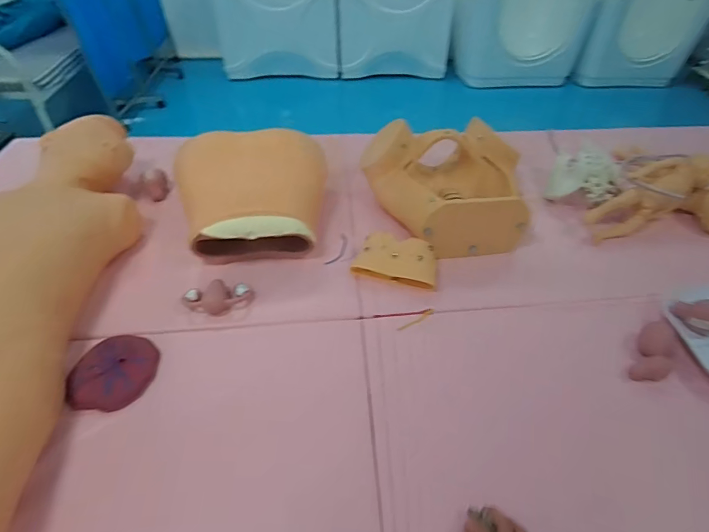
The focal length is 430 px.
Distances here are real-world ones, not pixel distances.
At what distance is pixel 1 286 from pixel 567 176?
1.23m

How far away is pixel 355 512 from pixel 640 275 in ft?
2.80

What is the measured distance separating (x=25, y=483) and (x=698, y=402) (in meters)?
1.09

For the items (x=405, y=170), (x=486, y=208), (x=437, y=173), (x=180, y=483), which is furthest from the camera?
(x=437, y=173)

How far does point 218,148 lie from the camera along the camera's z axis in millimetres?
991

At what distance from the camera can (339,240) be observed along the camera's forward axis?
3.392 feet

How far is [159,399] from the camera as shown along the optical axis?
2.599 ft

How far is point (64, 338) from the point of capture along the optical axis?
0.80m

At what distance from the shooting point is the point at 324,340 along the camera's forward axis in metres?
0.87

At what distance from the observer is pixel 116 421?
0.76 meters

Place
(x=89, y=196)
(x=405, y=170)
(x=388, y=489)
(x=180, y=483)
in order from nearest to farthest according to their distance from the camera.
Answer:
(x=388, y=489)
(x=180, y=483)
(x=89, y=196)
(x=405, y=170)

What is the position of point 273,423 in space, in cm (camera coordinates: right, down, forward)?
(-14.0, 27.9, 78.7)

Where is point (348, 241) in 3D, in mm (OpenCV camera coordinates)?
(-9, -60, 1040)

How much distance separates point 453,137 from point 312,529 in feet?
2.89

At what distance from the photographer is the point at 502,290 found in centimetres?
86.9

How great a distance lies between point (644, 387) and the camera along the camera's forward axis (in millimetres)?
774

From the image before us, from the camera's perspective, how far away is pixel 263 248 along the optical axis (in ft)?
3.18

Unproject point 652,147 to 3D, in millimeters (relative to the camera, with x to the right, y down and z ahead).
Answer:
(938, -372, 1247)

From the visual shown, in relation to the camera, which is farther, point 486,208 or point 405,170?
point 405,170

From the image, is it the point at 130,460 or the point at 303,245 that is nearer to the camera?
the point at 130,460

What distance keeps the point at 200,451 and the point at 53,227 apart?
1.499 ft

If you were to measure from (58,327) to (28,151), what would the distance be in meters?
0.77

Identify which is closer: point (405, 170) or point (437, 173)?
point (405, 170)
